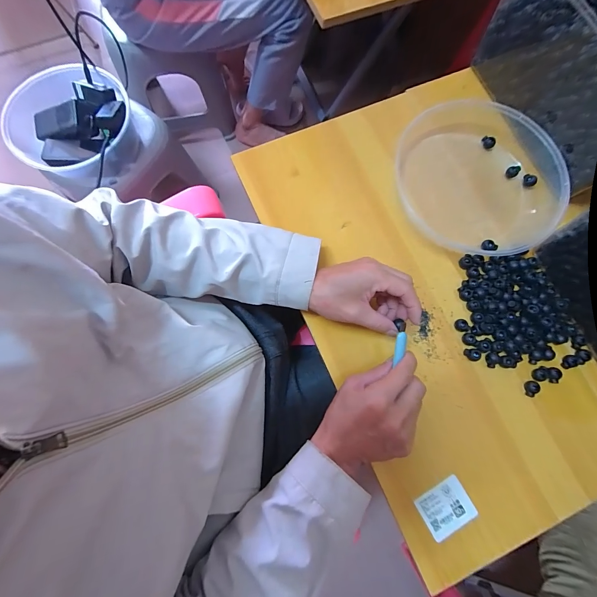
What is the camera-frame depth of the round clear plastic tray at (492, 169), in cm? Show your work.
Edges: (395, 179), (570, 179)
Physical size across the view ≈ 24.2 cm
Size in pixels = 570 - 395 = 175 px
Focal length ≈ 300 px
Distance = focal length × physical size / size in pixels = 300 × 24.2 / 175 = 41.5 cm
